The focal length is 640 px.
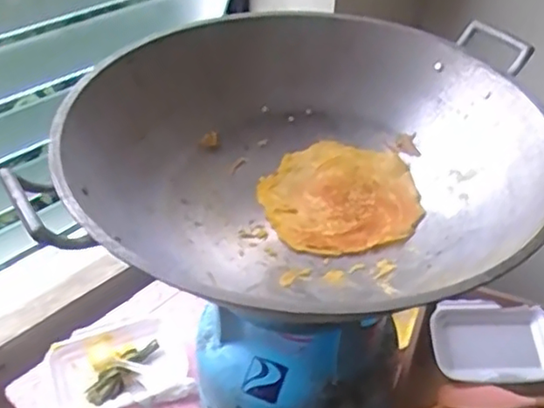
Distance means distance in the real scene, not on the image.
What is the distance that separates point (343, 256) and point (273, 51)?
299mm

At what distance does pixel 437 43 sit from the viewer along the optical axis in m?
0.727

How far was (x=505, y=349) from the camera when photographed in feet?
3.131

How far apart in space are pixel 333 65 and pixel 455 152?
0.639 feet

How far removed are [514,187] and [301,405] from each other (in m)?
0.326

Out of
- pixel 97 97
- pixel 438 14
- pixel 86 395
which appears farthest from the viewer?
pixel 438 14

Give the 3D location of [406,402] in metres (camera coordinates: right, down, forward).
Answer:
(0.185, 0.272, 0.878)

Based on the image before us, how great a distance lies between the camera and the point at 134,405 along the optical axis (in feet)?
2.828

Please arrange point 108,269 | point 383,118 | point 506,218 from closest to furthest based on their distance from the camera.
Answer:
point 506,218, point 383,118, point 108,269

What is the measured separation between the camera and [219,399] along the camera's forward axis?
0.741 metres

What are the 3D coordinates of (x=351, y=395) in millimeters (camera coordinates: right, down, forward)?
(90, 217, 726)

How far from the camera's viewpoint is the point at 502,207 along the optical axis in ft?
1.926

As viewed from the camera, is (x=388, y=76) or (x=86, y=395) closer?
(x=388, y=76)

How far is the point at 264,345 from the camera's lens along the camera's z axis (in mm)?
745

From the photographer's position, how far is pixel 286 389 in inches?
27.77

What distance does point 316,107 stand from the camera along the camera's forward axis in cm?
77.9

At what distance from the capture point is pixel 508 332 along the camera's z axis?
38.00 inches

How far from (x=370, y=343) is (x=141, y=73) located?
0.398 metres

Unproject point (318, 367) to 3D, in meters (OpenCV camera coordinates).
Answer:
(0.051, 0.179, 0.704)

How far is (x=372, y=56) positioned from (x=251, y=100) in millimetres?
157

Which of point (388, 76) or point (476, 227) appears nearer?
point (476, 227)

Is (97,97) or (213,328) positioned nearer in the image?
(97,97)

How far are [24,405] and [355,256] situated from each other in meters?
0.531
